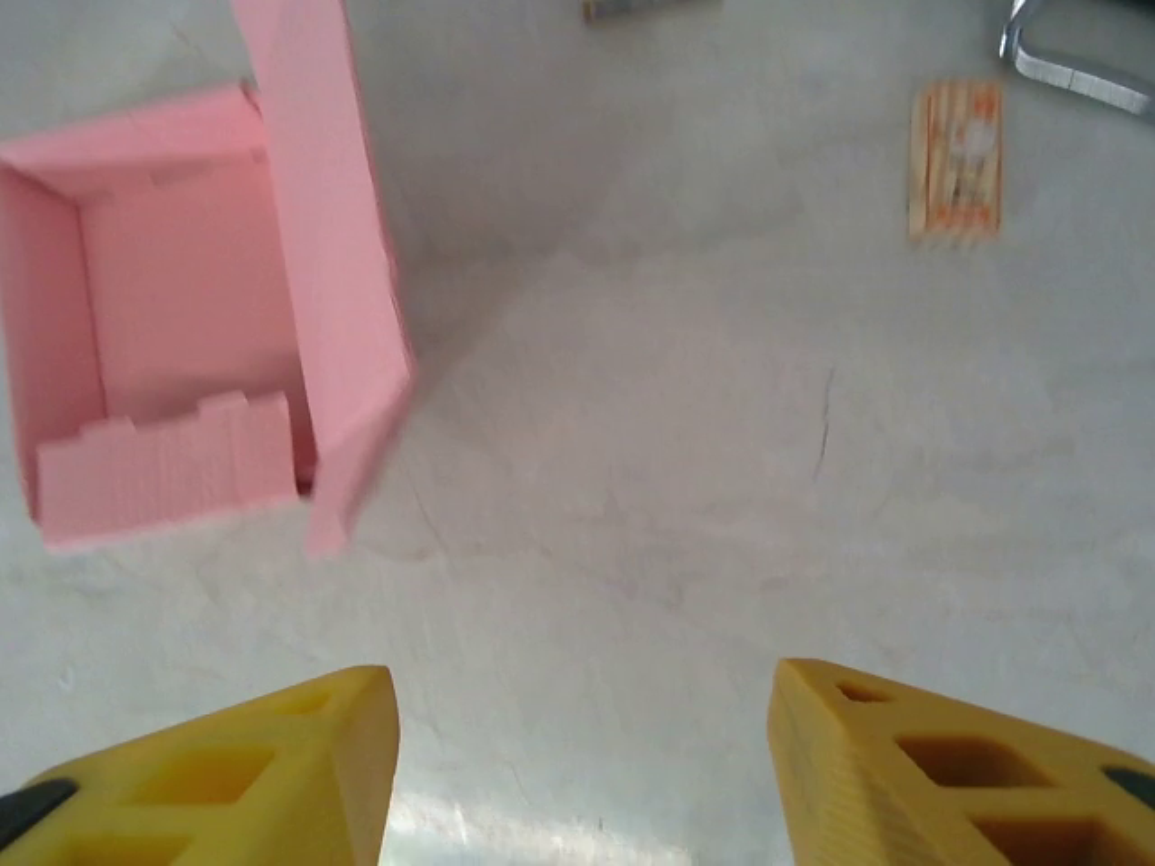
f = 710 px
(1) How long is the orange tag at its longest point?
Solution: 63 mm
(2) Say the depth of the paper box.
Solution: 303 mm
